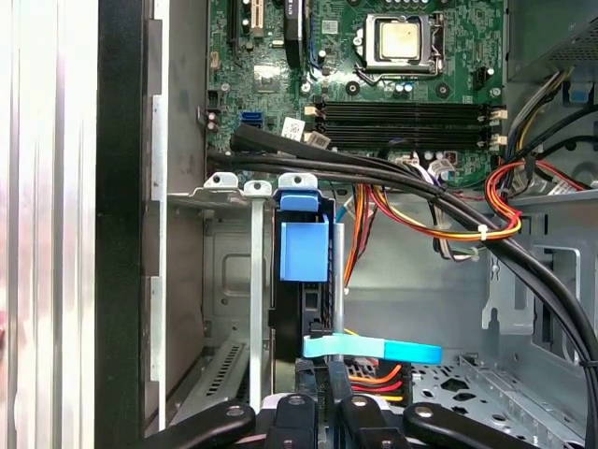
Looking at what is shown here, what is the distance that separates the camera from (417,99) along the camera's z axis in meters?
0.305

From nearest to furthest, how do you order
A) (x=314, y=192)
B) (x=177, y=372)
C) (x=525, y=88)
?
(x=314, y=192) < (x=177, y=372) < (x=525, y=88)

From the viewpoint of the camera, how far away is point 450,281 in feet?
1.063

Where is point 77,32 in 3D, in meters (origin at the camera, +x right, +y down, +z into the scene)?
(-0.197, -0.175, 0.324)

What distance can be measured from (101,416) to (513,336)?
11.35 inches

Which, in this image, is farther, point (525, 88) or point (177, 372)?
point (525, 88)

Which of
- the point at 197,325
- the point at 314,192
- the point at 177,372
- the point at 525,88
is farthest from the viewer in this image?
the point at 525,88

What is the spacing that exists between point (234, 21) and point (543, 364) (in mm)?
350

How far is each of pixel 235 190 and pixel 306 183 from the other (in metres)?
0.032

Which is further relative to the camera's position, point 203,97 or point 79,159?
point 79,159

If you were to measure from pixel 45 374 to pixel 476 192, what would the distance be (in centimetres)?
41.1

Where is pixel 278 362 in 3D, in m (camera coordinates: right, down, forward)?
(-0.009, 0.061, 0.169)

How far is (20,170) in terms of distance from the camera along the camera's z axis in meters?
0.324

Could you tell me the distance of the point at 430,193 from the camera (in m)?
0.246

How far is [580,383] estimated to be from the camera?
8.64 inches

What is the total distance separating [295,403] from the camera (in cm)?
11.2

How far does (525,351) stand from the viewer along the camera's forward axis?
27.5 cm

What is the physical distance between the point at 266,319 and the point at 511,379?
0.227m

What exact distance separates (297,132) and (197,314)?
16.1 cm

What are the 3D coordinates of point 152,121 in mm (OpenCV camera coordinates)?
(-62, -45, 155)

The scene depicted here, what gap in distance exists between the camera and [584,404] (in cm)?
21.8

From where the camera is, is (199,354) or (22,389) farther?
(22,389)

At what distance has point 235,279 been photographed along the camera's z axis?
32.0 cm
